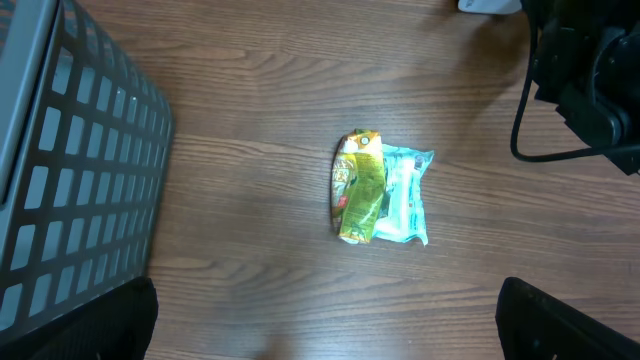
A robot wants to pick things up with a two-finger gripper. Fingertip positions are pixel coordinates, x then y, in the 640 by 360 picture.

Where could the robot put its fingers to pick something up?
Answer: [[328, 177], [394, 178]]

